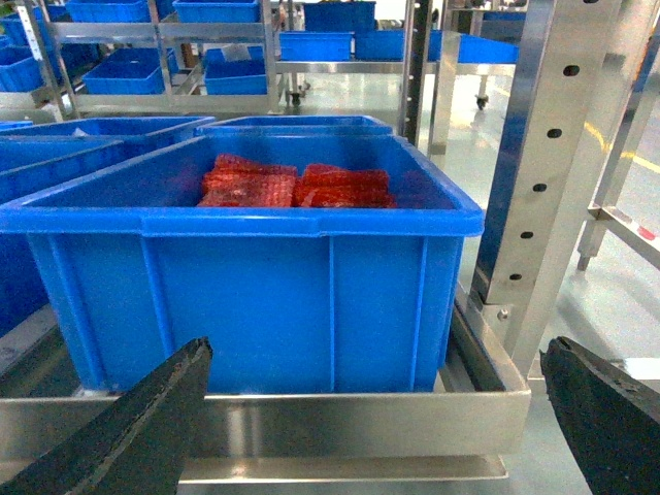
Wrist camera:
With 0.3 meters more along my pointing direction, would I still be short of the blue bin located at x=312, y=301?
no
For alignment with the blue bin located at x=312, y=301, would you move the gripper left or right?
Easy: left.
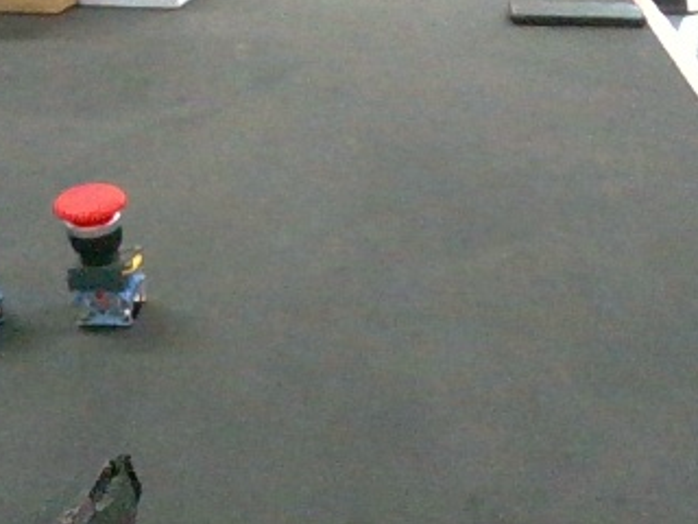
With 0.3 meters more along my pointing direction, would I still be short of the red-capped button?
yes
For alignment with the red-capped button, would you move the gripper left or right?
Easy: left.
